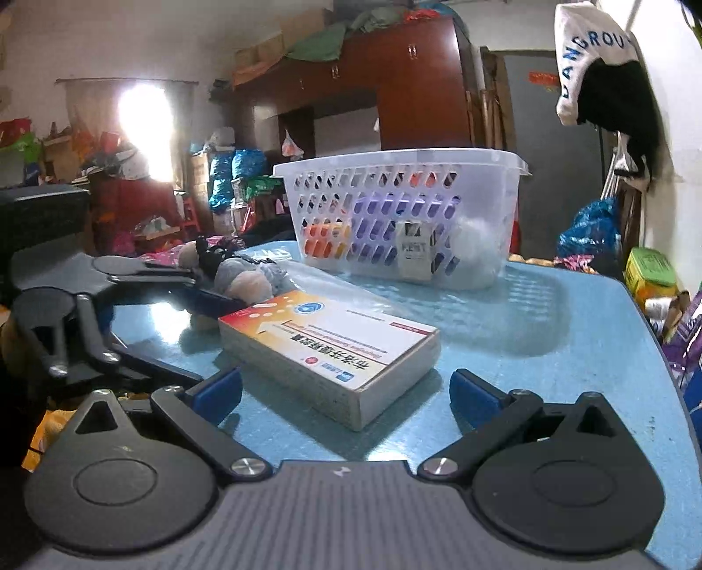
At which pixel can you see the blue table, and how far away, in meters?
(548, 342), 0.192 meters

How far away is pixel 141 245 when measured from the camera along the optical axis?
2.495 meters

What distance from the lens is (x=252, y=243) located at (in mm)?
1522

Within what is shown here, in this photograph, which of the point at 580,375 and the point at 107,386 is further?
the point at 580,375

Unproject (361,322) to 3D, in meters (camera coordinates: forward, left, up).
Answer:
(0.188, -0.008, -0.016)

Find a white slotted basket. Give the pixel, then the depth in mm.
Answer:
(404, 215), 299 mm

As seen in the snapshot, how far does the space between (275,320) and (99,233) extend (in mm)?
3092

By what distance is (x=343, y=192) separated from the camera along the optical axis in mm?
324

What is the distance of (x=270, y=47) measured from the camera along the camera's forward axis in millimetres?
2809

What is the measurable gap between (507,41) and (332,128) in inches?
80.97

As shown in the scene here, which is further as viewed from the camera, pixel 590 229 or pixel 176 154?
pixel 176 154

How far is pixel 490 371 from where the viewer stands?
6.72 inches

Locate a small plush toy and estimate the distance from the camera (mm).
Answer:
[236, 272], 236 mm

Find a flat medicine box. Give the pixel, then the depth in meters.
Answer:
(328, 355), 0.155 meters

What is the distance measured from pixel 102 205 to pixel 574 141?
4.029 metres

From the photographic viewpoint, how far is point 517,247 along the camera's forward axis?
236.0cm

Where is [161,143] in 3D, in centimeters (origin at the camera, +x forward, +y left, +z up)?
(294.5, 206.0, 168.1)

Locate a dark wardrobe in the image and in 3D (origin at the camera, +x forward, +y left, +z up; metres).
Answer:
(395, 83), at (2.279, -0.396, 1.734)

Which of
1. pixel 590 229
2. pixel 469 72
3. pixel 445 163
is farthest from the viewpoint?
pixel 469 72

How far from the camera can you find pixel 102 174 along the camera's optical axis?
219.8 centimetres

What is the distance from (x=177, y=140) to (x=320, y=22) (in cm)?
205.8

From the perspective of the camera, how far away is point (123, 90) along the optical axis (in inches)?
94.44
